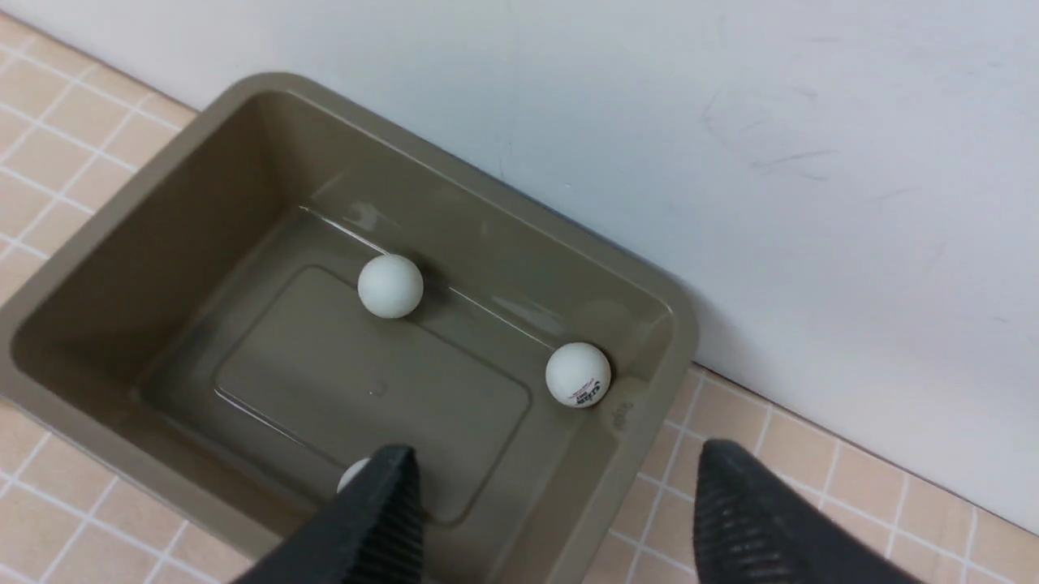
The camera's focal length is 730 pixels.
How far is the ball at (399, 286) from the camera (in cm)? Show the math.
Real span ≈ 4.0 cm
Edges: (357, 286), (423, 286)
Span in the image = 423 - 357 = 66 px
Depth = focal length · real span / span in the image = 730 · 4.0 / 66 = 44.2 cm
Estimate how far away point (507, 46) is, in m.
0.35
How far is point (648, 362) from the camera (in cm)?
41.7
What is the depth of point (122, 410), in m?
0.40
